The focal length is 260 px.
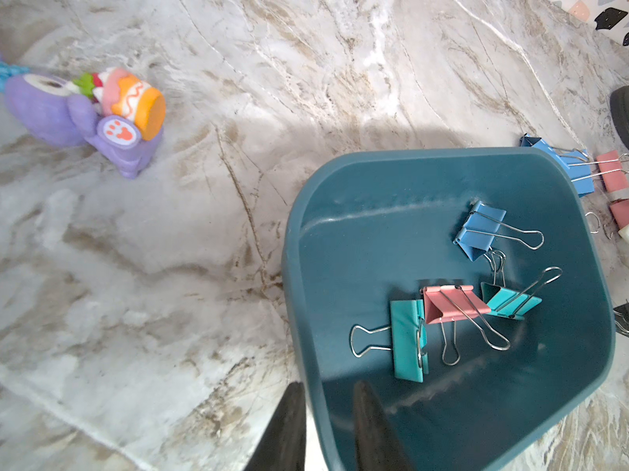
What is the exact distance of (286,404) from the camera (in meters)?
0.08

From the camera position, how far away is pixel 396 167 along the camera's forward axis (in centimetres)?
15.1

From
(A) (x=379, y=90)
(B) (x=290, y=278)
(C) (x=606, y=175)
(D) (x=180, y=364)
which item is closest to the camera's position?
(B) (x=290, y=278)

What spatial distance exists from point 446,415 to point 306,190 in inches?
6.49

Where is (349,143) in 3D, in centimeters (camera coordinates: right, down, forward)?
(2.9, -6.9, 21.5)

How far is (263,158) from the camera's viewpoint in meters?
0.19

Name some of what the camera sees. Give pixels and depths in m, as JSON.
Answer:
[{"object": "purple-and-orange toy", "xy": [81, 110], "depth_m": 0.124}]

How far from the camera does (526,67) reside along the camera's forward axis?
1.092ft

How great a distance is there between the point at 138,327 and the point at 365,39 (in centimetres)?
27.3

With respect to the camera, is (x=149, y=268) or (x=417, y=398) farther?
(x=417, y=398)

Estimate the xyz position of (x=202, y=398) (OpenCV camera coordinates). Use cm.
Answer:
(-6.1, 8.4, 14.8)

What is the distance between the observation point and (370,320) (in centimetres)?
18.6

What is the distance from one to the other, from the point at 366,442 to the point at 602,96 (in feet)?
2.00

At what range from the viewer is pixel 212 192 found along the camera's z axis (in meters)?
0.17

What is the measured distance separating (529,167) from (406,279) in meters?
0.13

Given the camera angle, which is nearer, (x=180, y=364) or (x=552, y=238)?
(x=180, y=364)

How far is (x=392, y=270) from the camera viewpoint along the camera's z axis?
7.92 inches

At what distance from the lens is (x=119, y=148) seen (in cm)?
12.9
